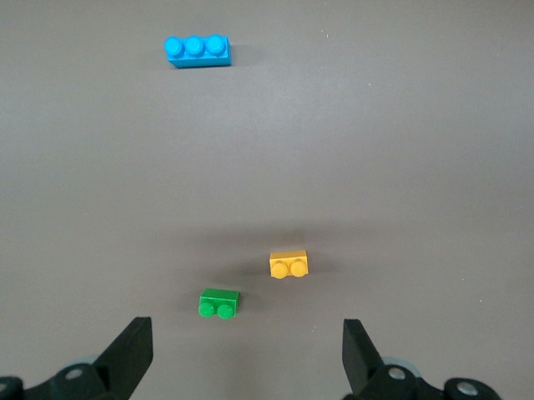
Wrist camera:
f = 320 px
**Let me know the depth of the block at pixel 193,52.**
0.474 metres

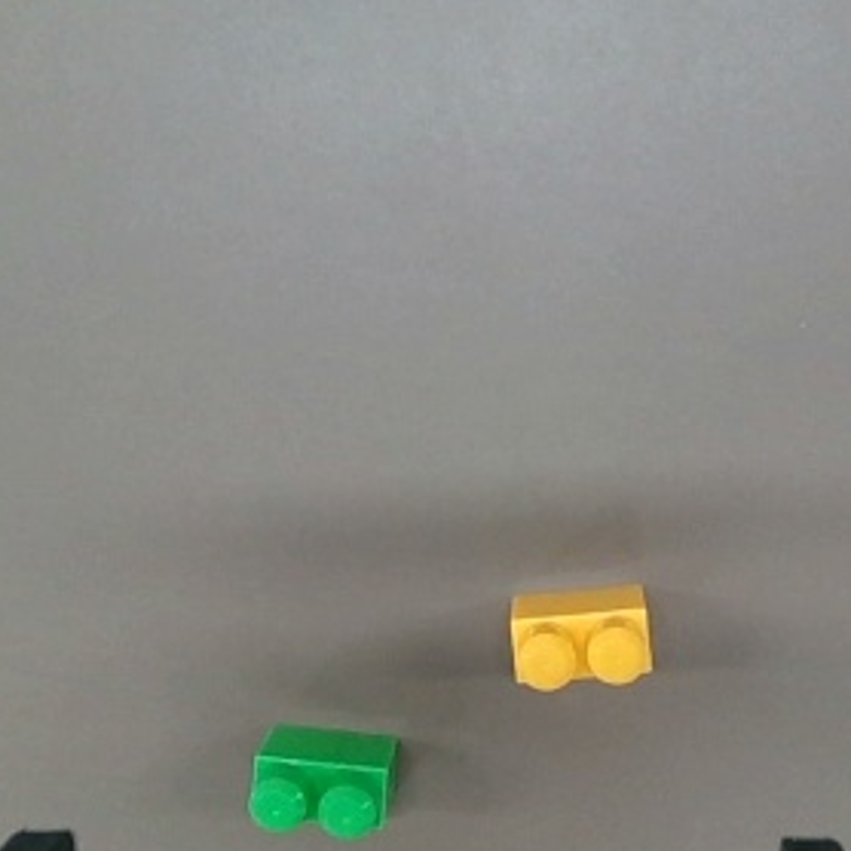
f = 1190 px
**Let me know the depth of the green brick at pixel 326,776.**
0.530 metres

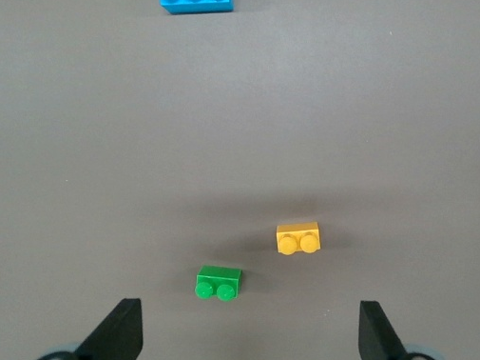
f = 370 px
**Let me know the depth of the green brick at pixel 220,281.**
0.531 metres

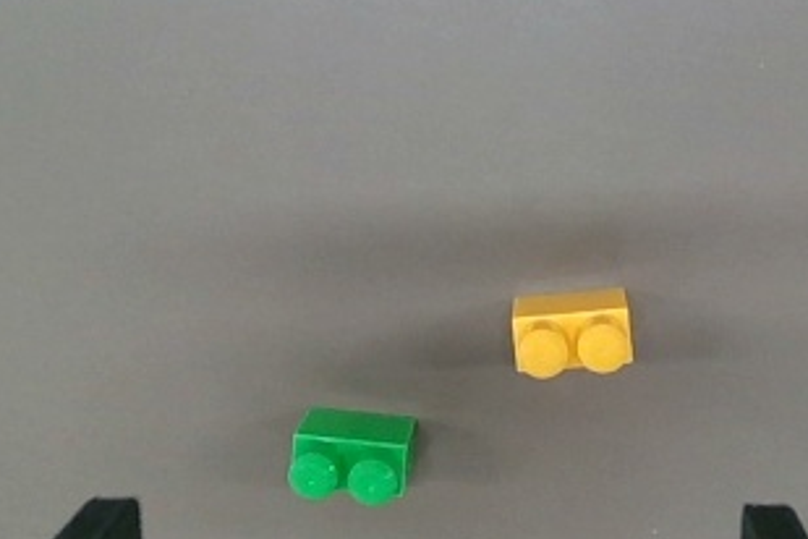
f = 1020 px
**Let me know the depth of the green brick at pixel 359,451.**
0.530 metres

